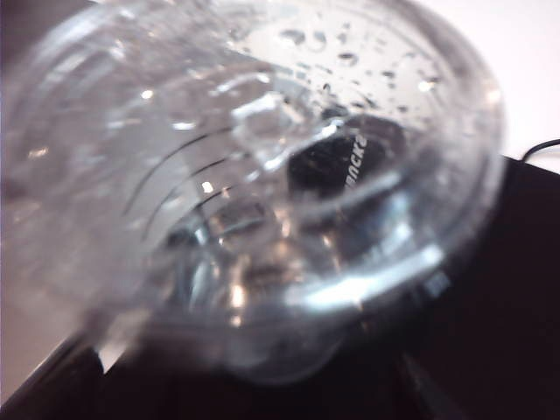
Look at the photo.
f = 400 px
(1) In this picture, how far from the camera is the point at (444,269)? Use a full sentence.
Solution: From the viewpoint of this photo, the point at (444,269) is 0.168 m away.
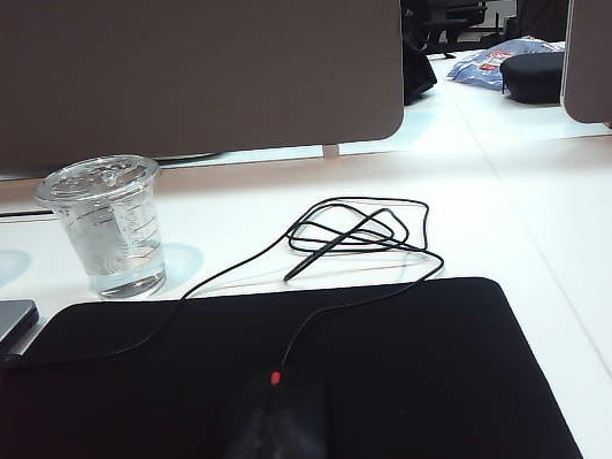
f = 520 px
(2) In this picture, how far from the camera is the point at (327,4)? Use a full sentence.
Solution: From the viewpoint of this photo, the point at (327,4) is 0.632 m away.
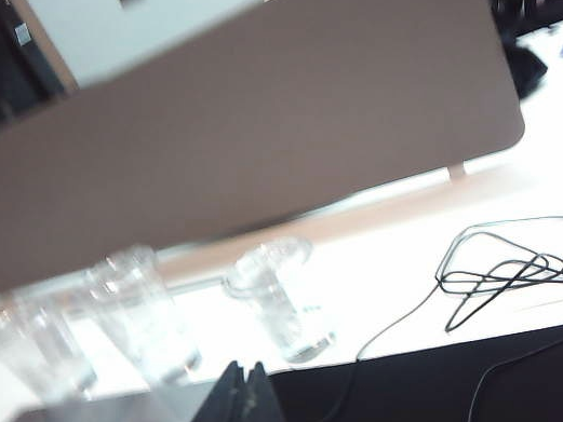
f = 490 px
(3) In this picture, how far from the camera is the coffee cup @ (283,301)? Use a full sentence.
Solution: From the viewpoint of this photo, the coffee cup @ (283,301) is 0.451 m away.
